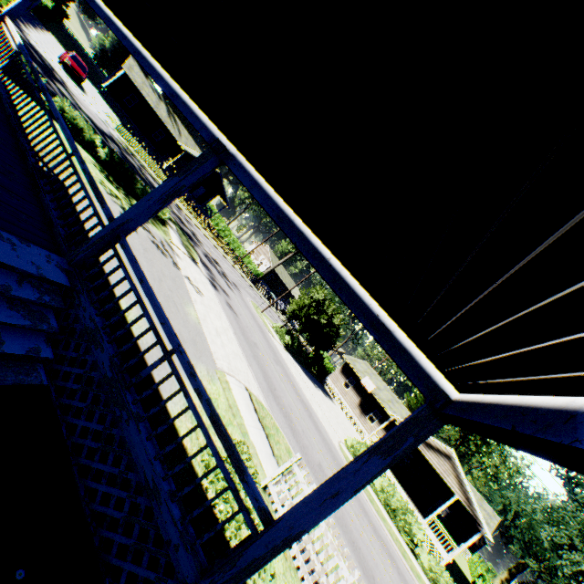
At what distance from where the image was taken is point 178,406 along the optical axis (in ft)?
22.4

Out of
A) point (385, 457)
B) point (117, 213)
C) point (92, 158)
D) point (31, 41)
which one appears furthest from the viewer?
point (31, 41)

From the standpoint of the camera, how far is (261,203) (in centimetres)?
452

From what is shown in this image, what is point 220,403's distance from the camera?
28.8 ft

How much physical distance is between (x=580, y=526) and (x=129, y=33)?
2925 cm

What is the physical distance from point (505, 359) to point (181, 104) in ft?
21.8

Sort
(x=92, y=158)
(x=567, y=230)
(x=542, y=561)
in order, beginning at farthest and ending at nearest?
(x=542, y=561) > (x=92, y=158) > (x=567, y=230)

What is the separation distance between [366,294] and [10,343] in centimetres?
459

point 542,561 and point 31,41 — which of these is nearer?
point 31,41

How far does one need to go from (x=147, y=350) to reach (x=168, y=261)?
11.0 meters

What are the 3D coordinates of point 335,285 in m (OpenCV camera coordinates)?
(0.57, -0.09, 3.83)

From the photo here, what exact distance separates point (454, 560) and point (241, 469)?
4810 centimetres

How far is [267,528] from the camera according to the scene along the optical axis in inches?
121

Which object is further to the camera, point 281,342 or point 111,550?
point 281,342

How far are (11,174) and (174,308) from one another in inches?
240

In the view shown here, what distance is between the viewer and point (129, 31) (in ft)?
22.7

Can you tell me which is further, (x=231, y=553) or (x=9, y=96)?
(x=9, y=96)

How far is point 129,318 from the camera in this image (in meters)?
7.51

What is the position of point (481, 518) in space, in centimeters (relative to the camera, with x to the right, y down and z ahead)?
(1449, 1735, 2234)

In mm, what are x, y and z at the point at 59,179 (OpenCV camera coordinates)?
(-7580, -3678, 9531)

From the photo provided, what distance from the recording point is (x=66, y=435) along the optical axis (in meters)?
4.00

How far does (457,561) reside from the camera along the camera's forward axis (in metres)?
36.9

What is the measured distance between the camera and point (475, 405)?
7.80 ft
